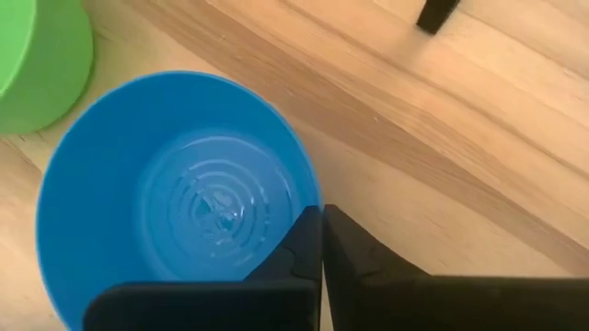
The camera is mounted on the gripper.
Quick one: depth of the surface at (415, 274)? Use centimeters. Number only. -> 6.1
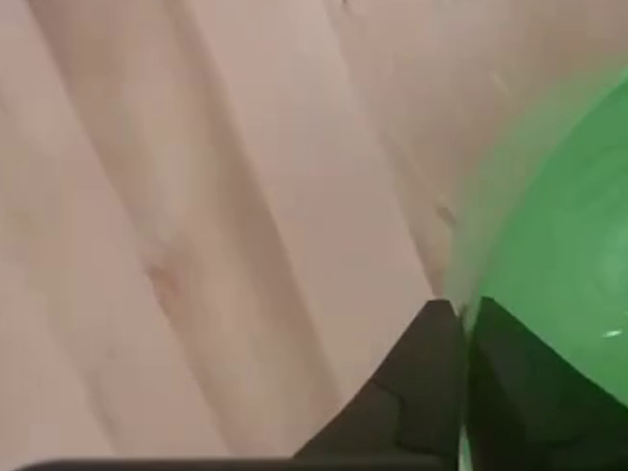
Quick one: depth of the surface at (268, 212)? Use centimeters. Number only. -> 20.5
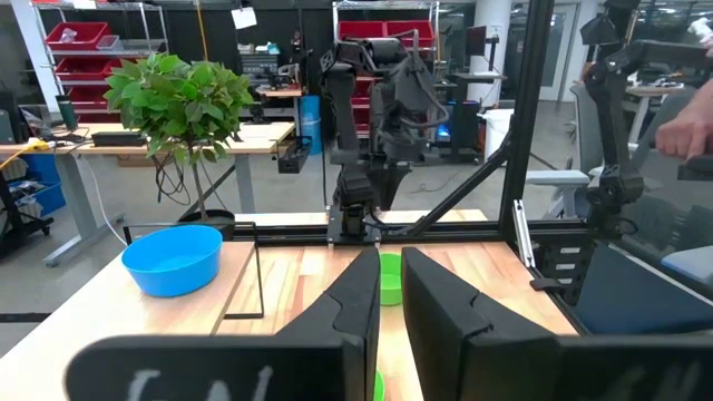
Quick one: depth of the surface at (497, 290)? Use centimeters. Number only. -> 69.1
